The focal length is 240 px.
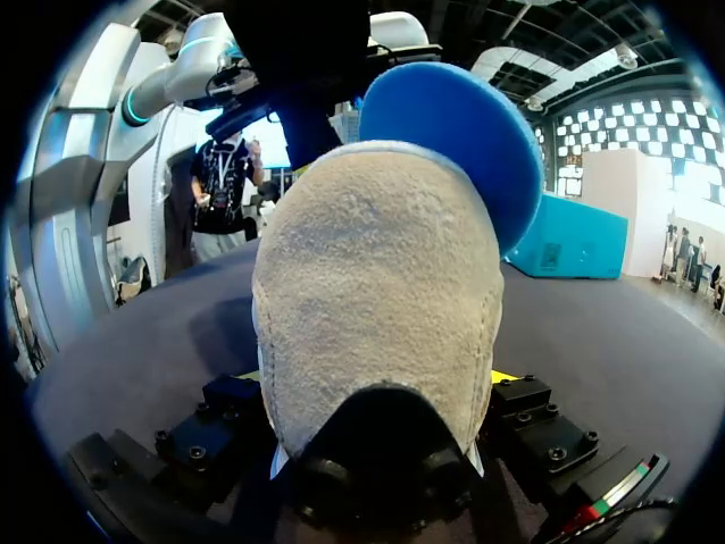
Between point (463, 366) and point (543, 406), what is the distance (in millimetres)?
46

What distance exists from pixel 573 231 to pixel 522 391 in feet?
1.31

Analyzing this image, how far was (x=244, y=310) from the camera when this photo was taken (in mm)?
236

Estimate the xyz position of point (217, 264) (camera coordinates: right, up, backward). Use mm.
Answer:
(-293, 18, -420)

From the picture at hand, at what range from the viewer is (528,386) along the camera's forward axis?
0.214ft

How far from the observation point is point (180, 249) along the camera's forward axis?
6.801 feet

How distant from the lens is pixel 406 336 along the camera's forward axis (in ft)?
0.16

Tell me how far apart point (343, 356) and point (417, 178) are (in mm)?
46

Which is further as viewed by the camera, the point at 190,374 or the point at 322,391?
the point at 190,374

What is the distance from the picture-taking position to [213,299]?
0.856ft

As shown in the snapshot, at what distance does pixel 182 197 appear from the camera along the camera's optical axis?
1.97m

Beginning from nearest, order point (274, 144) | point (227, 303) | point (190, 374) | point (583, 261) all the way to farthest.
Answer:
1. point (190, 374)
2. point (227, 303)
3. point (583, 261)
4. point (274, 144)

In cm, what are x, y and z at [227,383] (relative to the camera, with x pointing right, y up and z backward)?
(-5.3, -4.2, -7.5)

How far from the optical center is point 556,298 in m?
0.24

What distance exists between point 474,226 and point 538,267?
369 mm

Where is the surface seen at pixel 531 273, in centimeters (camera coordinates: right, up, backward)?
(27.9, 0.0, -32.7)

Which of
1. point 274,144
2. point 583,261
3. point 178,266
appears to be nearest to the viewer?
point 583,261

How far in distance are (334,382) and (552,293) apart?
347 mm

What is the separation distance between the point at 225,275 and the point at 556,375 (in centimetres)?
44.3

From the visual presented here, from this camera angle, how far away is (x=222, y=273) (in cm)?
36.2

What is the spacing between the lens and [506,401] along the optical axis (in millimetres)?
60

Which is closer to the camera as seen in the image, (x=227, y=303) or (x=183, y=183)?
(x=227, y=303)

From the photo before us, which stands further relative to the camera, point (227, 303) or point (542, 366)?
point (227, 303)
